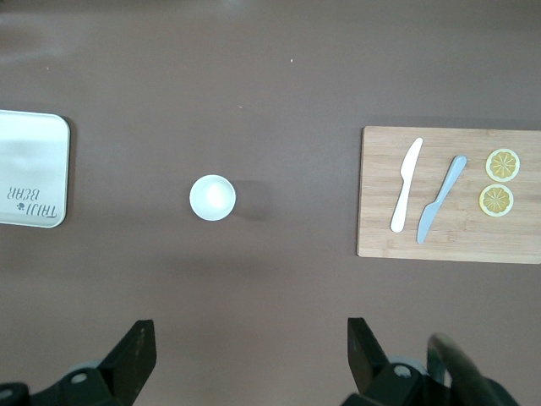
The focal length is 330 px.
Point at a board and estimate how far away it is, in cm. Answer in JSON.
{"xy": [447, 194], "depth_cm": 58.3}
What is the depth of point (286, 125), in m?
0.61
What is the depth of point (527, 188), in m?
0.57
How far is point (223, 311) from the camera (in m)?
0.64
